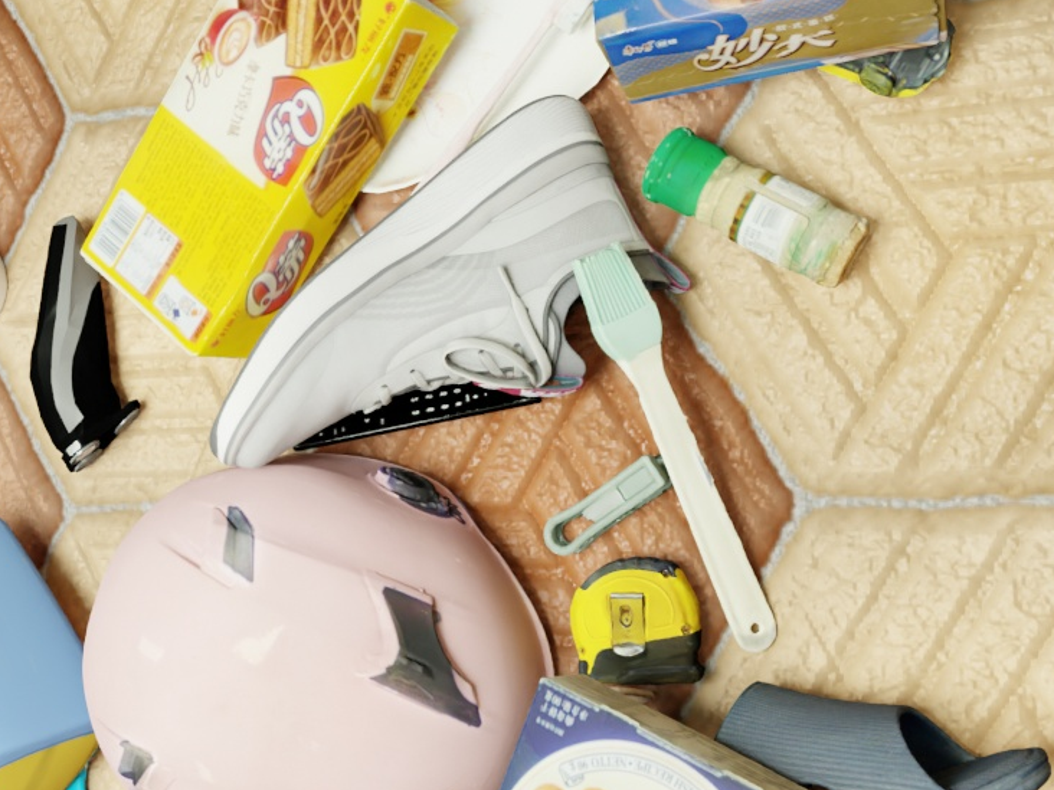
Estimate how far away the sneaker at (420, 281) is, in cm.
68.3
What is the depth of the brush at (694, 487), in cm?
65.6
